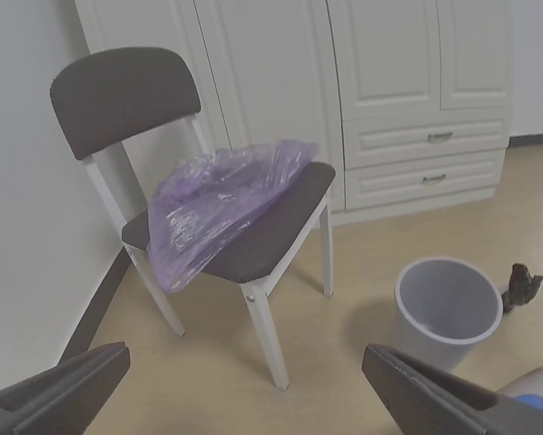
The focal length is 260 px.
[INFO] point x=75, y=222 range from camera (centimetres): 81.2
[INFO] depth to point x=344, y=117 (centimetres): 87.0
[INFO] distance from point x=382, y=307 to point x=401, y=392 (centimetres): 76.7
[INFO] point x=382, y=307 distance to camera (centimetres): 74.3
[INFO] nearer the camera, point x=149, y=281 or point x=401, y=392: point x=401, y=392
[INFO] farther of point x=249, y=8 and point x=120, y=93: point x=249, y=8
